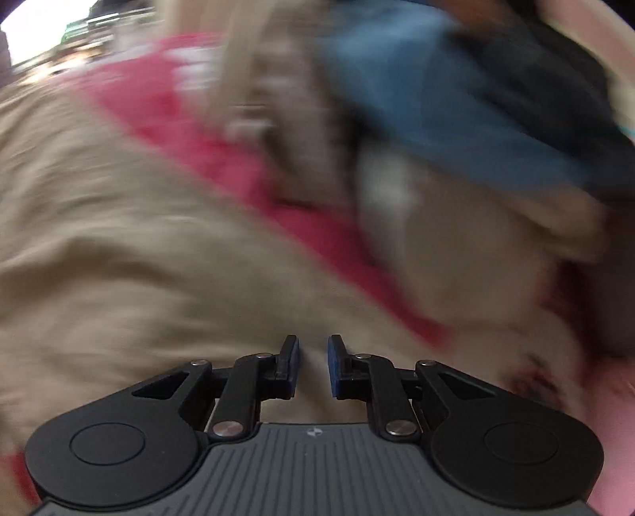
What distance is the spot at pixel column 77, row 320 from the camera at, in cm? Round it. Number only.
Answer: 13
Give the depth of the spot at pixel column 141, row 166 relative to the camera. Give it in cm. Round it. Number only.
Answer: 21
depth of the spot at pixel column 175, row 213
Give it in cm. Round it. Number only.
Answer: 18
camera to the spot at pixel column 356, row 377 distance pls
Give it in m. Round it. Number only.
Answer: 0.09
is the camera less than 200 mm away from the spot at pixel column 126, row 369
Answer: Yes.
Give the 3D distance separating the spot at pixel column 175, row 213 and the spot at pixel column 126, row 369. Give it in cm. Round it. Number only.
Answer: 11
